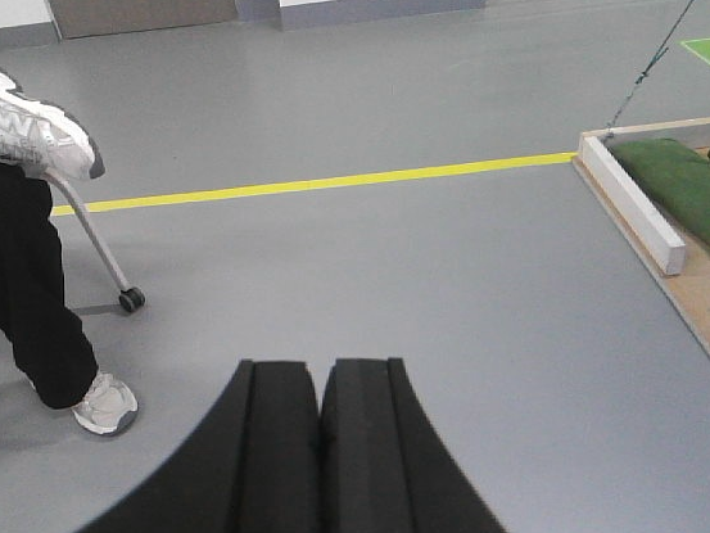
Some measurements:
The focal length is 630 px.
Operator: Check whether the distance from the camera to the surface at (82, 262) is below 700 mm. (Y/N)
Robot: N
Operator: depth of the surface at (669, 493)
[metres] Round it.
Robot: Estimated at 1.05 m.
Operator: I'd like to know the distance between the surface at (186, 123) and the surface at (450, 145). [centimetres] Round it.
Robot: About 100 cm, straight-line.
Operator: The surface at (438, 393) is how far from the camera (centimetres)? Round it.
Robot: 125 cm from the camera.
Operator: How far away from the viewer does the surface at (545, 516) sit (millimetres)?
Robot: Around 1042 mm.
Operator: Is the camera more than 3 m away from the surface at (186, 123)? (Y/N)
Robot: N
